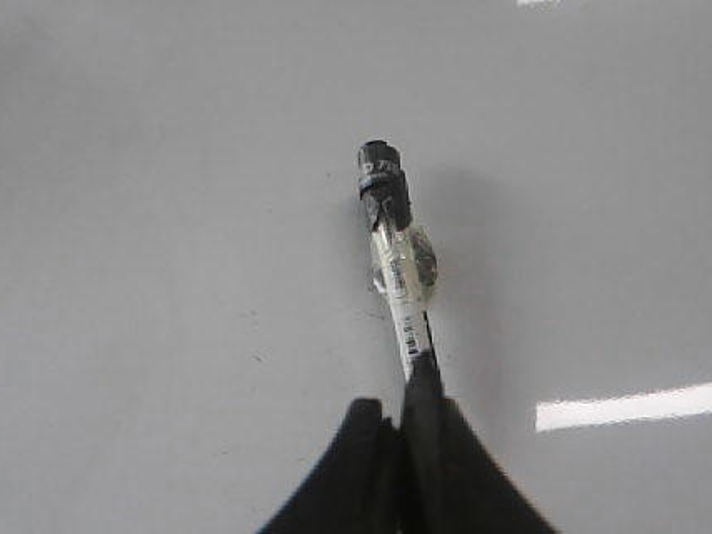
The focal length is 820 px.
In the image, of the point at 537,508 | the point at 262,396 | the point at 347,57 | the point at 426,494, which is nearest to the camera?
the point at 426,494

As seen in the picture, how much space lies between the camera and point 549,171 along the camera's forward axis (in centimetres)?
37.6

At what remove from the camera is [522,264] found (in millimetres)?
367

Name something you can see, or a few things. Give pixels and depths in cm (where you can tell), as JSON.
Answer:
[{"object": "whiteboard", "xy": [124, 241], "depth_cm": 39.7}, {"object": "marker", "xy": [397, 249]}]

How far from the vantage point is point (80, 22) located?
43.0 cm

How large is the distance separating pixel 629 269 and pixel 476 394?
8.9cm

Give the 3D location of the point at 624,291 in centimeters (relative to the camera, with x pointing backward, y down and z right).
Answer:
(-35.7, 1.1, 11.9)

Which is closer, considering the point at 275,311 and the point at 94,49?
the point at 275,311

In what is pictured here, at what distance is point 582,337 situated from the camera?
35.5 cm

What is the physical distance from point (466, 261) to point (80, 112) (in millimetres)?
206

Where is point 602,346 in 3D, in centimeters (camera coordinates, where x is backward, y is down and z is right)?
(-35.3, 3.5, 10.8)

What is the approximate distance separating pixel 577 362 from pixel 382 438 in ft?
0.84

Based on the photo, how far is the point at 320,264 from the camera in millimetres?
380

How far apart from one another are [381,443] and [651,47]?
1.088 feet

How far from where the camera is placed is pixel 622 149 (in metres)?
0.37

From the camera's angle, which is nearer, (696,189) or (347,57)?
(696,189)

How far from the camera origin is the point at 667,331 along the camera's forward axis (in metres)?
0.35

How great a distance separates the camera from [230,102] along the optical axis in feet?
1.34
